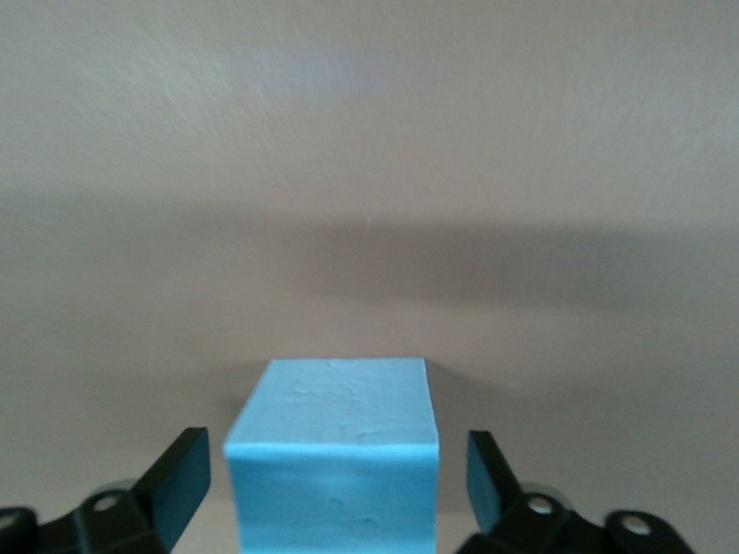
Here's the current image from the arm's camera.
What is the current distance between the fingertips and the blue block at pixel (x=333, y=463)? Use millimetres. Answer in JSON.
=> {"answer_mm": 43}
